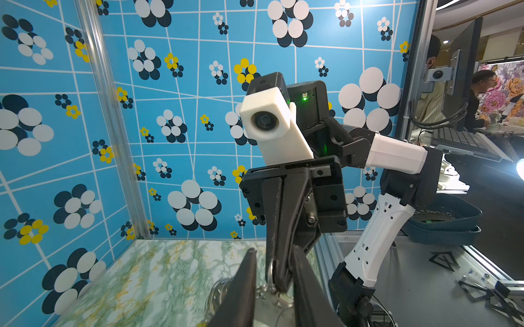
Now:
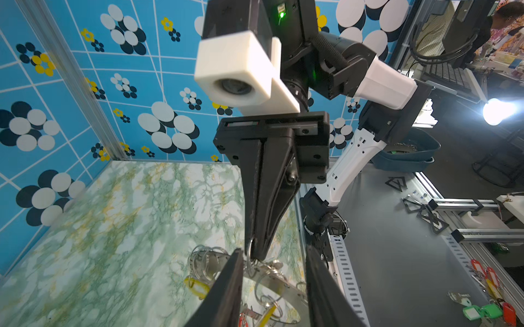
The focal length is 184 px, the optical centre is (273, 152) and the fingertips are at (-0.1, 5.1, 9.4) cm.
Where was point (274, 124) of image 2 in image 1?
[293, 167]
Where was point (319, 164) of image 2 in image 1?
[338, 208]
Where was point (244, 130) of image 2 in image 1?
[267, 172]
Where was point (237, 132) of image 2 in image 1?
[261, 174]
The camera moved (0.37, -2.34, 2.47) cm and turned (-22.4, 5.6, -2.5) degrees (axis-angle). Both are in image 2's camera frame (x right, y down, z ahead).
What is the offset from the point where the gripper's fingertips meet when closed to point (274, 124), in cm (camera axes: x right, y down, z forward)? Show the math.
Same point in image 1: (293, 167)
Lens distortion: small, but non-square pixels can throw off triangulation
Depth ≈ 15.2 cm
Right of the camera = (x - centre x) · depth / focal length = (274 - 273) · 15.2 / 184 = 0.1 cm
Down from the camera = (y - centre y) · depth / focal length = (124 - 152) · 15.2 / 184 = -2.3 cm
From the fingertips = (right, down, depth) - fingertips = (0.1, -2.3, 15.2) - (-0.1, 5.1, 9.4) = (0.2, -7.4, 5.8) cm
Would the fingertips close on that exact spot? no
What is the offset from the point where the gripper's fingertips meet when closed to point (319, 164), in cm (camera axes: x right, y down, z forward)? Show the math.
Same point in image 1: (338, 208)
Lens distortion: small, but non-square pixels can throw off triangulation
Depth ≈ 17.2 cm
Right of the camera = (x - centre x) · depth / focal length = (319 - 273) · 17.2 / 184 = 4.3 cm
Down from the camera = (y - centre y) · depth / focal length = (164 - 152) · 17.2 / 184 = 1.1 cm
From the fingertips = (right, down, depth) - fingertips = (4.3, 1.1, 17.2) - (-0.1, 5.1, 9.4) = (4.4, -4.0, 7.8) cm
Would the fingertips close on that exact spot? no
